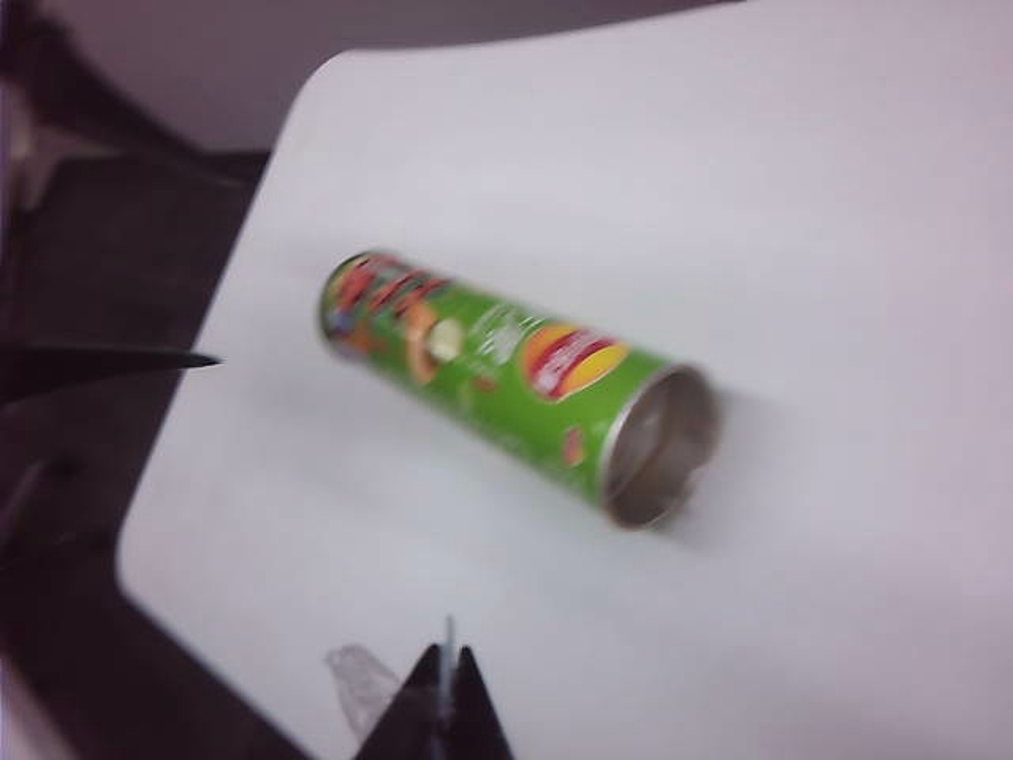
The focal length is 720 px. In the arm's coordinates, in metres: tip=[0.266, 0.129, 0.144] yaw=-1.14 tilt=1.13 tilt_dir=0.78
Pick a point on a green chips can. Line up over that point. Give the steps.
Green chips can: pixel (618, 420)
Spot straight below the gripper: (844, 716)
Error right in the picture: about -0.041 m
Error up in the picture: about 0.092 m
Picture right, in the arm's axes = (cos(yaw), sin(yaw)) = (cos(-1.14), sin(-1.14)) = (0.418, -0.909)
Picture up, in the arm's axes = (-sin(yaw), cos(yaw)) = (0.909, 0.418)
Move = error right * picture right + error up * picture up = -0.041 * (0.418, -0.909) + 0.092 * (0.909, 0.418) = (0.066, 0.076) m
New position = tip + move = (0.266, 0.129) + (0.066, 0.076) = (0.332, 0.205) m
Length of the move = sqrt(0.066^2 + 0.076^2) = 0.101 m
Already lined up (within 0.02 m)? 0.101 >= 0.02, so no
